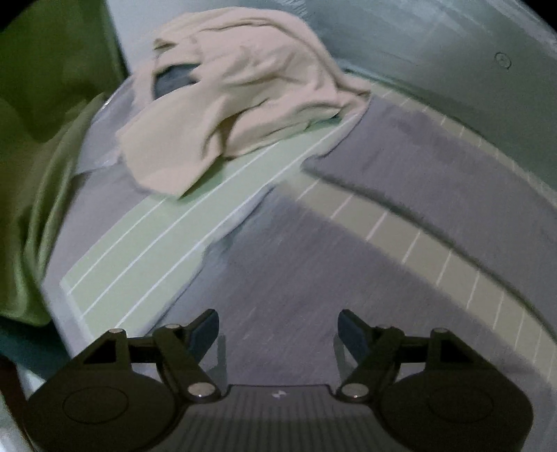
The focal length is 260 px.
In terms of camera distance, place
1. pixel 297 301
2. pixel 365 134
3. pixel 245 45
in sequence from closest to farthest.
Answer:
1. pixel 297 301
2. pixel 245 45
3. pixel 365 134

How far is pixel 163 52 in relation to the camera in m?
0.321

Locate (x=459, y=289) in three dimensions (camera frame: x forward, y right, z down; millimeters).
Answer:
(187, 158, 33)

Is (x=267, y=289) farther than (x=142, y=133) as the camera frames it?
No

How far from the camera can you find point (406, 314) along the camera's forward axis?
0.181 metres

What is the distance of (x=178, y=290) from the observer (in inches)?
7.80

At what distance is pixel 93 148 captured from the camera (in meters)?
0.270

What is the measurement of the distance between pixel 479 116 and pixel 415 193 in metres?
0.269

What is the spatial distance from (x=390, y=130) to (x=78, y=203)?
42.7 centimetres

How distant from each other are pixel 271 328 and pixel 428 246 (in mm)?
156

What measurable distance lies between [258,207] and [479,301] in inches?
8.85

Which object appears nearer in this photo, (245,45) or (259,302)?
(259,302)

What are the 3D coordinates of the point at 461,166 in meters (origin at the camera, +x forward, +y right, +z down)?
(0.269, 0.242, -0.113)

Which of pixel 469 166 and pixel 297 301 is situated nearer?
pixel 297 301

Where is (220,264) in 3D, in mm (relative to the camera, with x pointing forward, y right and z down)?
(209, -47, 10)

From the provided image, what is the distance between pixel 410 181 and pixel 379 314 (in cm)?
15.9

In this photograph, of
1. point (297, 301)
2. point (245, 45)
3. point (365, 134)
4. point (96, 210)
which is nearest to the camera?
point (297, 301)

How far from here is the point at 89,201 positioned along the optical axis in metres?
0.263

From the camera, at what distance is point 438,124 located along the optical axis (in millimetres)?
321

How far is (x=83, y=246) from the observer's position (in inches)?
8.93

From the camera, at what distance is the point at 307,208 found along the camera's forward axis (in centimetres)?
23.5

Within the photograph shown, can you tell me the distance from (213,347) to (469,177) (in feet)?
1.132

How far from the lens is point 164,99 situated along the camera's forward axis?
22.6 centimetres
